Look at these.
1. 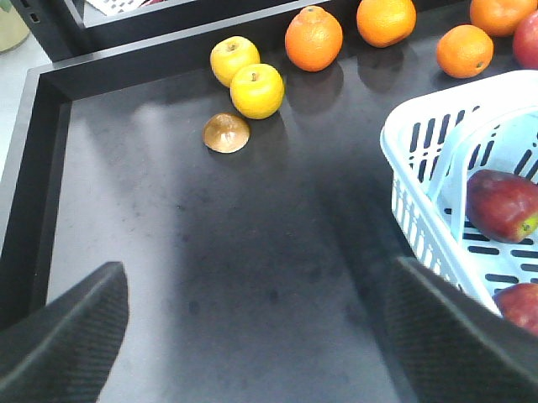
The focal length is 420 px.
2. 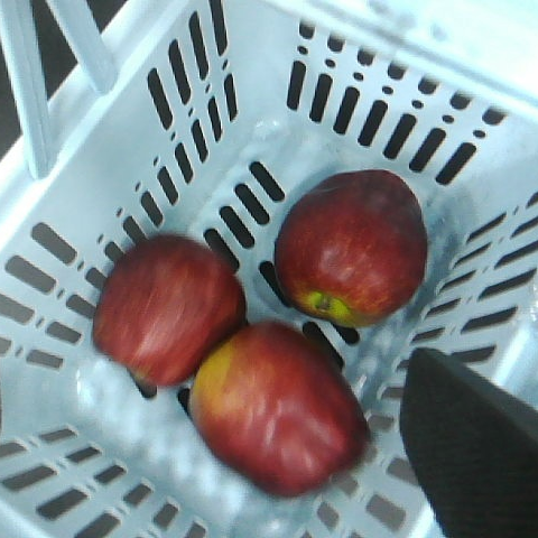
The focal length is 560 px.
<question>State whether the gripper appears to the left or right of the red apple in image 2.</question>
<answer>right</answer>
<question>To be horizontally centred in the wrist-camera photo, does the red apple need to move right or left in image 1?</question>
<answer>left</answer>
